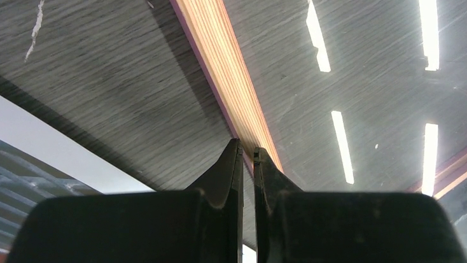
Is the white scratch at (41, 2) on the gripper's right or left side?
Answer:
left
How much further along its pointing direction must the tool tip go to reach the level of the white scratch at (41, 2)? Report lengths in inches.
Answer:
0.5
